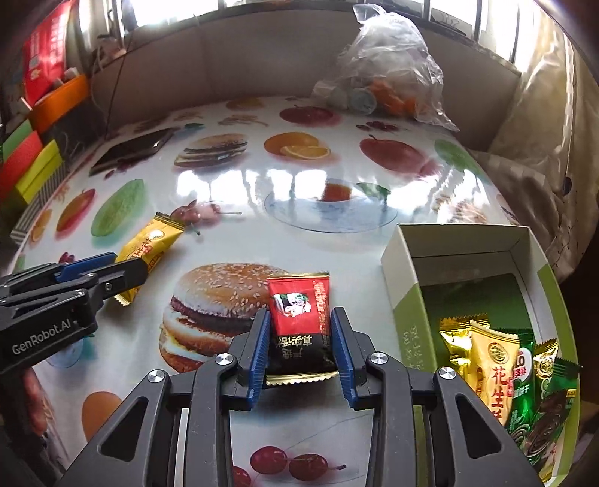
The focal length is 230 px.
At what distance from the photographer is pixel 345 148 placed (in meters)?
0.242

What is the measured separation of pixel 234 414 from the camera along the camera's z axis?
99mm

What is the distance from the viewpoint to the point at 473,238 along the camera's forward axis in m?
0.133

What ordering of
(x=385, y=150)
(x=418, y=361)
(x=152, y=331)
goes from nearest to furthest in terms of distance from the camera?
(x=418, y=361), (x=152, y=331), (x=385, y=150)

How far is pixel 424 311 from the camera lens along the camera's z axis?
0.092 meters

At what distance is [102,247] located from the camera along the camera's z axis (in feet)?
0.544

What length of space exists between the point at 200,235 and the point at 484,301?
0.224 meters

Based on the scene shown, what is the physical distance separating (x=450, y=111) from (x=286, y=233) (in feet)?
1.734

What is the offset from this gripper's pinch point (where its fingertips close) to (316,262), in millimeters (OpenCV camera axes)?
(11, -32, 24)

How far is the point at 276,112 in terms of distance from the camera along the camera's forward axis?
1.036ft

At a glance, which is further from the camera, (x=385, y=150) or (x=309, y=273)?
(x=385, y=150)

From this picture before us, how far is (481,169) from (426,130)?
111mm

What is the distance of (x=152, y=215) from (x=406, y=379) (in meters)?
0.228

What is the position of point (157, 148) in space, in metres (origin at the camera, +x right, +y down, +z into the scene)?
(-0.204, -0.155, 0.263)

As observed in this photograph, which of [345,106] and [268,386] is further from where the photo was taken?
[345,106]

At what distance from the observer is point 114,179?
0.772 feet

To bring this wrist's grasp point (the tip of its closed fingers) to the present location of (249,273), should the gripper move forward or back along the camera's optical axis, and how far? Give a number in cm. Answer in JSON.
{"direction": "forward", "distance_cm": 2.0}

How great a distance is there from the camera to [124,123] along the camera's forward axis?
15.19 inches

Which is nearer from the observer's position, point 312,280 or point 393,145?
point 312,280

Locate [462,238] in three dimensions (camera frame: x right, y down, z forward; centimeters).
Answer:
(11.6, -1.2, 13.3)

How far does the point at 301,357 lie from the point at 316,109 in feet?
1.181

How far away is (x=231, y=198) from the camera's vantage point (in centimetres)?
19.3

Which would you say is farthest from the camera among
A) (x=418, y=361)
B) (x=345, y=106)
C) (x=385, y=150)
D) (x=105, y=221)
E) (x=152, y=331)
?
(x=345, y=106)

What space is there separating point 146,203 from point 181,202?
47 mm

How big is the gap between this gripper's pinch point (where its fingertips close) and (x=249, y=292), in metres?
0.036

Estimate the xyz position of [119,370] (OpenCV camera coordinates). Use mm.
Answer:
(-120, 78, 105)

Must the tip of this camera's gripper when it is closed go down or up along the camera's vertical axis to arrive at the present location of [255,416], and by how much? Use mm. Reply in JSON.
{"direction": "down", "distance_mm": 48}
